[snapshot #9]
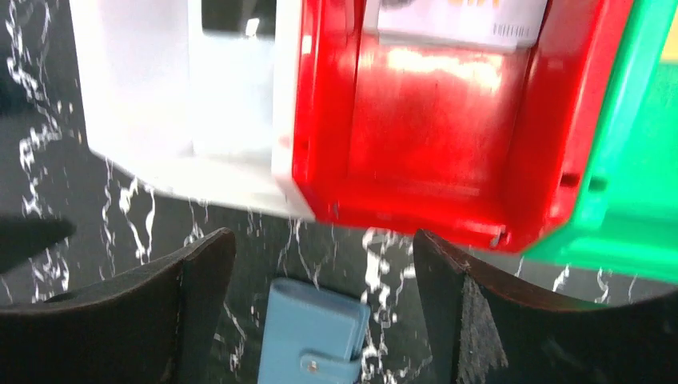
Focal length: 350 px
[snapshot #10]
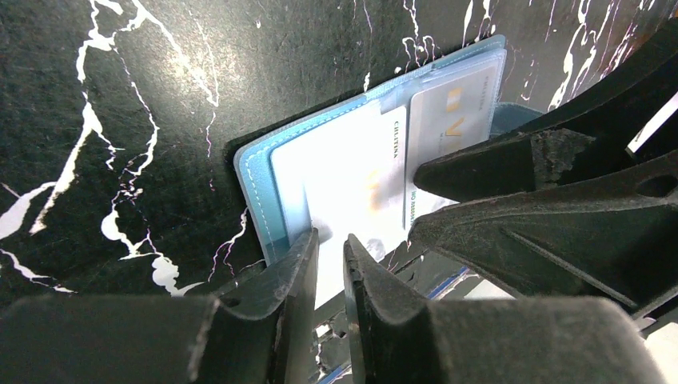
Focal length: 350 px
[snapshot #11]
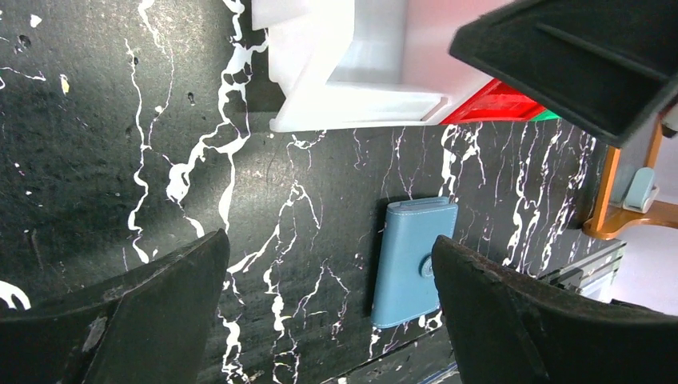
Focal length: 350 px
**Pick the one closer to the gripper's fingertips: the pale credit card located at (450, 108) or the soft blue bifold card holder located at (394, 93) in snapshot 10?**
The soft blue bifold card holder

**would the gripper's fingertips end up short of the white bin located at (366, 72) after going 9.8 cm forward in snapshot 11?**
Yep

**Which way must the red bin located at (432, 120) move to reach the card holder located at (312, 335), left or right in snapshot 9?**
Left

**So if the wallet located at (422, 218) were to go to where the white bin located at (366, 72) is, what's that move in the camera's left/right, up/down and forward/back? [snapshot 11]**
4.9 cm to the left, then 9.9 cm up, then 4.4 cm back

